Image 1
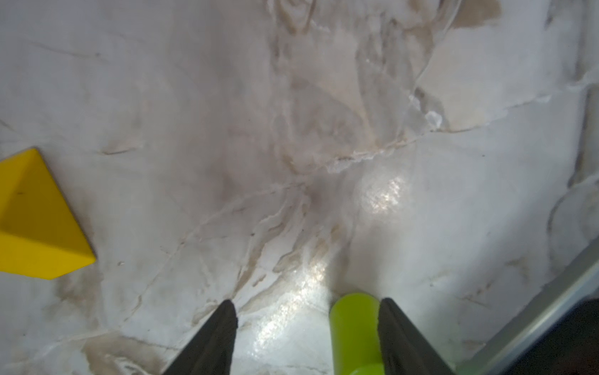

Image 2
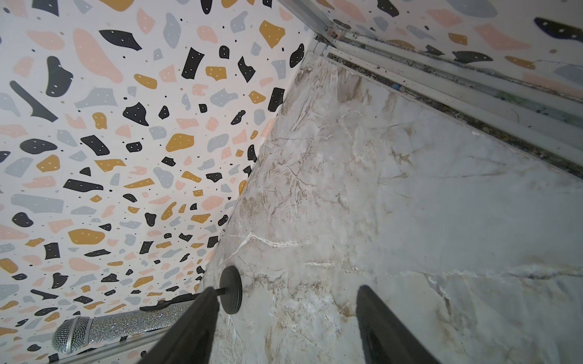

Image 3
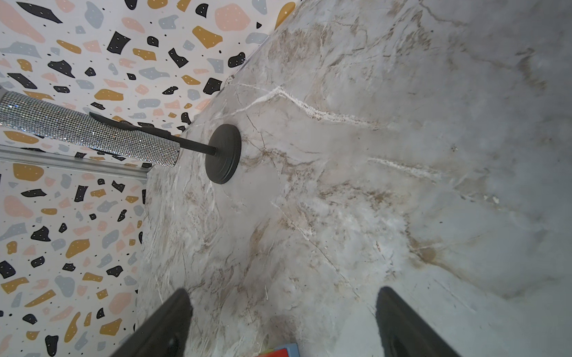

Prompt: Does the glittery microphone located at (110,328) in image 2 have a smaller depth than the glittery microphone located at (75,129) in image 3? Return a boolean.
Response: False

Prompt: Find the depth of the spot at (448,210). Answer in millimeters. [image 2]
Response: 225

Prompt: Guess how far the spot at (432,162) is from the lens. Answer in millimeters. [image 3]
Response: 207

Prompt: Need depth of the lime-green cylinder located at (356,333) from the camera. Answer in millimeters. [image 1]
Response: 107

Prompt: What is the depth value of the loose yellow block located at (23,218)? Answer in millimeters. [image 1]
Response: 103

